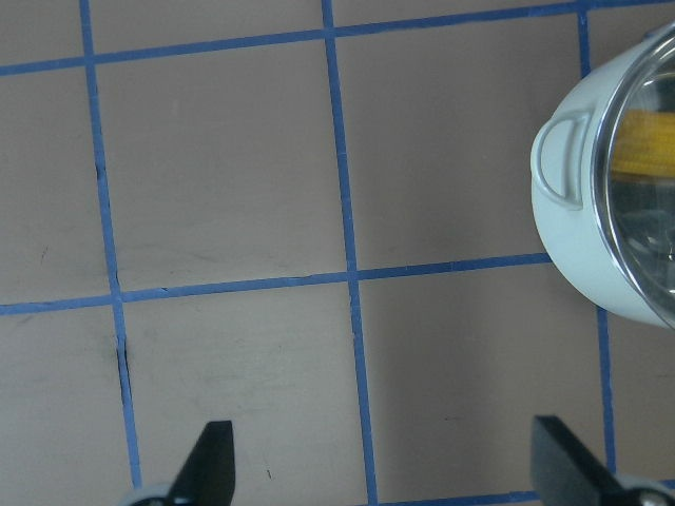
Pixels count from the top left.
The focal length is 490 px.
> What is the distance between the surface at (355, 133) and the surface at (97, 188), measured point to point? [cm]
around 26.3 cm
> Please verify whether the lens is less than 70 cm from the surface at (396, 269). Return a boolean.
true
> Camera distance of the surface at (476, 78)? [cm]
around 47.0 cm
